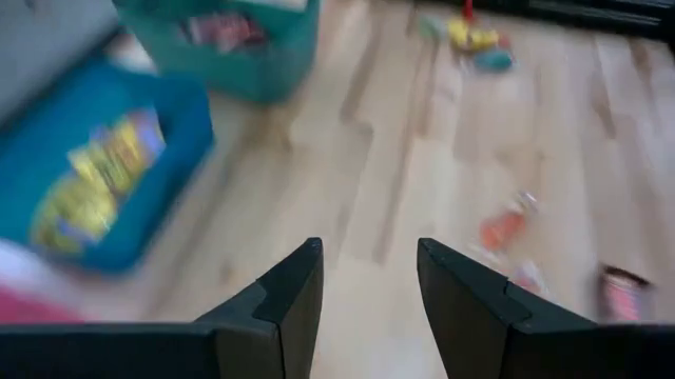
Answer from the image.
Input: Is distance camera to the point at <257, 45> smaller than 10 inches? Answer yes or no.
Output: No
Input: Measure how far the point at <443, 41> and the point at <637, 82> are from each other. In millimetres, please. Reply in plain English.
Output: Taking depth into account, the point at <443, 41> and the point at <637, 82> are 249 millimetres apart.
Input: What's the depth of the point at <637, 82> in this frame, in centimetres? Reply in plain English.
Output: The depth of the point at <637, 82> is 43.0 centimetres.
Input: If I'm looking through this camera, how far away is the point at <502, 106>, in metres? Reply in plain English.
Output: From the viewpoint of this photo, the point at <502, 106> is 0.401 metres away.
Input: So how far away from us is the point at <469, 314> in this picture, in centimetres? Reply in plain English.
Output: In camera coordinates, the point at <469, 314> has a depth of 7.2 centimetres.
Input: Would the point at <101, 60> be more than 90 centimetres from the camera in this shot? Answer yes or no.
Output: No
